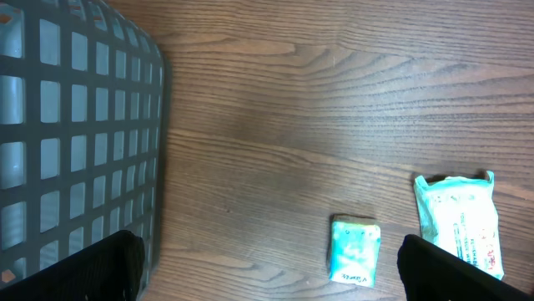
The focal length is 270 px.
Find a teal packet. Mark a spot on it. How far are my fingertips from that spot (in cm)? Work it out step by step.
Where the fingertips would meet: pixel (265, 247), depth ≈ 9.5 cm
Teal packet: pixel (355, 247), depth ≈ 30.6 cm
Ahead = object depth - fingertip depth = 30.6 - 9.5 = 21.1 cm
Right of the fingertips ≈ 10.0 cm
Down from the fingertips ≈ 7.5 cm
Total distance = √(ahead² + right² + down²) = √(21.1² + 10.0² + 7.5²) = 24.5 cm
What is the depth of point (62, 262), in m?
0.068
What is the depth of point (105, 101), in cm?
21.7
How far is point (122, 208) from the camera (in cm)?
26.2
